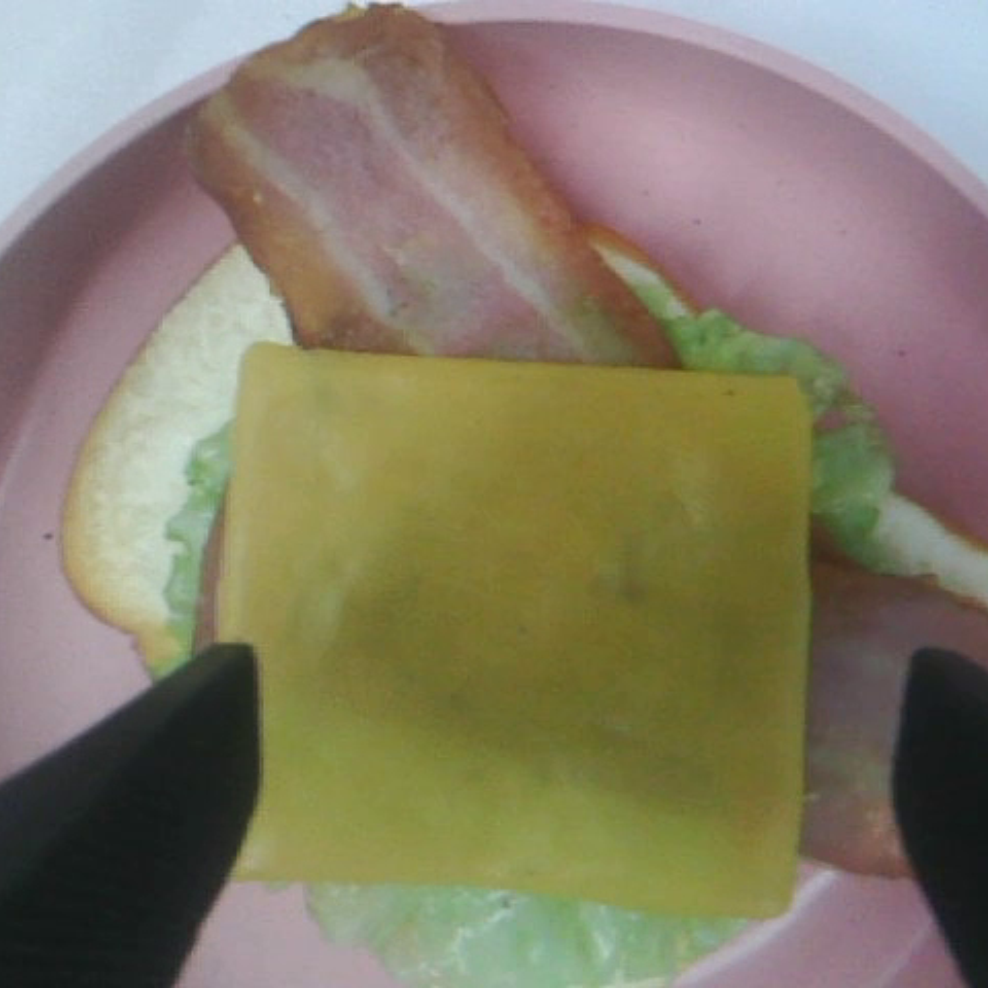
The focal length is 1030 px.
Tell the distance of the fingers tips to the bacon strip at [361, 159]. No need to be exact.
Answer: From the end effector fingertips to the bacon strip at [361, 159] it is 0.09 m.
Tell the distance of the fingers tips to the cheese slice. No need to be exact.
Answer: From the end effector fingertips to the cheese slice it is 0.03 m.
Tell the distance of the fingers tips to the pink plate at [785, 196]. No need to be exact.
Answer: From the end effector fingertips to the pink plate it is 0.10 m.
